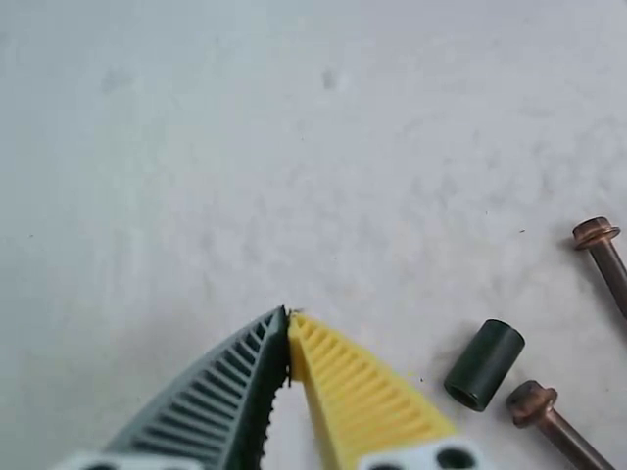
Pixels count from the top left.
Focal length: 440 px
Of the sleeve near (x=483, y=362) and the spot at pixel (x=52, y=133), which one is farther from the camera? Probably the spot at pixel (x=52, y=133).
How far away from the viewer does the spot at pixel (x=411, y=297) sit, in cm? Somewhere near 20.4cm.
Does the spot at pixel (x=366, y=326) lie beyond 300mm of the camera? no
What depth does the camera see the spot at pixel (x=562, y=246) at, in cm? About 21.2cm.
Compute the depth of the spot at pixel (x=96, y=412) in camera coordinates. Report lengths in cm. I'd say 18.6cm.
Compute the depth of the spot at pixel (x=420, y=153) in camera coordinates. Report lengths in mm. About 243mm.
